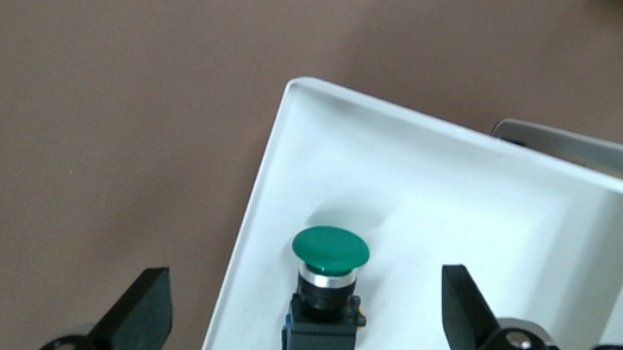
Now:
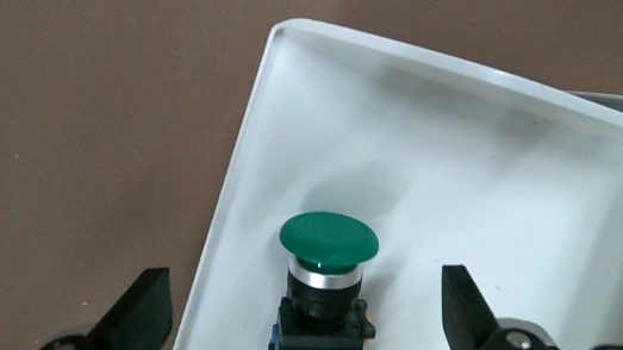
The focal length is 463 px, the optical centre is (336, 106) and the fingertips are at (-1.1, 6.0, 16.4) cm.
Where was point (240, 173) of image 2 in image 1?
[260, 195]
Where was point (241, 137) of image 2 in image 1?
[262, 168]
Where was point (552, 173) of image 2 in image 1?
[514, 197]
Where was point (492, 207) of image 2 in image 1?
[464, 224]
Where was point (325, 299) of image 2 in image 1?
[327, 295]
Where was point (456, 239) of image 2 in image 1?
[433, 249]
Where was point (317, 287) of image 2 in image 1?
[321, 286]
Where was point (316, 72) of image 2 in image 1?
[322, 116]
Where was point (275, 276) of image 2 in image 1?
[288, 277]
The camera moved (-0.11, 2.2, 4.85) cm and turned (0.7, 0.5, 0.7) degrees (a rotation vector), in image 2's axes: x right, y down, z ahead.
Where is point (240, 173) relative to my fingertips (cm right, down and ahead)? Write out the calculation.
Match in image 1: (260, 195)
Lens distortion: small
Without the rotation = (260, 195) rotated by (-0.7, -0.5, -0.7) degrees = (257, 202)
Parallax in y = 202 − 173 = 29 px
Pixels from centre = 202 − 106 = 96 px
Depth = (focal length × move down − pixels from centre × move ahead) ÷ parallax = (463 × 2.2 − 96 × 4.85) ÷ 29 = (1018.6 − 465.6) ÷ 29 = 553 ÷ 29 = 19.1 cm
Right of the camera = (x − centre x) × depth ÷ focal length = (240 − 336) × 19.1 ÷ 463 = -4.0 cm
Down from the camera = (y − centre y) × depth ÷ focal length = (173 − 106) × 19.1 ÷ 463 = 2.8 cm
Offset = (right, down, depth) − fingertips = (-4.0, 2.8, 19.1) − (-1.1, 6.0, 16.4) = (-2.9, -3.2, 2.7) cm
Would closing now pinch that exact spot? no
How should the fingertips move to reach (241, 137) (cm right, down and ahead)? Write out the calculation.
Match in image 1: (262, 168)
Lens distortion: small
Without the rotation = (262, 168) rotated by (-0.7, -0.5, -0.7) degrees = (259, 175)
Parallax in y = 175 − 137 = 38 px
Pixels from centre = 175 − 106 = 69 px
Depth = (focal length × move down − pixels from centre × move ahead) ÷ parallax = (463 × 2.2 − 69 × 4.85) ÷ 38 = (1018.6 − 334.65) ÷ 38 = 683.95 ÷ 38 = 18.0 cm
Right of the camera = (x − centre x) × depth ÷ focal length = (241 − 336) × 18.0 ÷ 463 = -3.7 cm
Down from the camera = (y − centre y) × depth ÷ focal length = (137 − 106) × 18.0 ÷ 463 = 1.2 cm
Offset = (right, down, depth) − fingertips = (-3.7, 1.2, 18.0) − (-1.1, 6.0, 16.4) = (-2.6, -4.8, 1.6) cm
Would closing now pinch that exact spot? no
